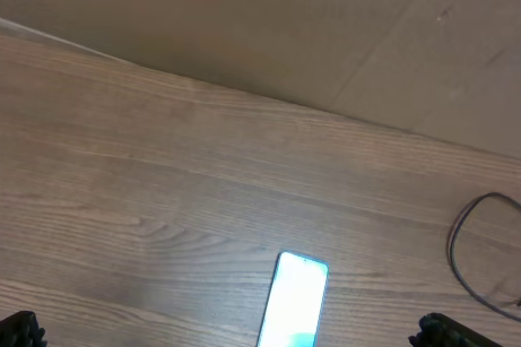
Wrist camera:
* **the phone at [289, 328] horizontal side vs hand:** right
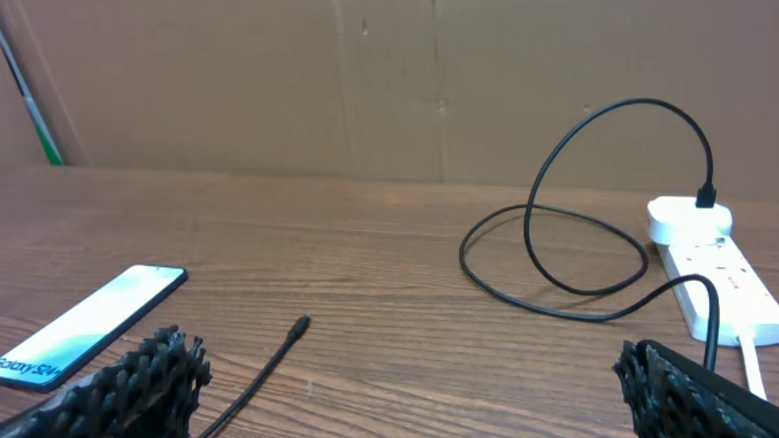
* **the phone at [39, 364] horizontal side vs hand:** left
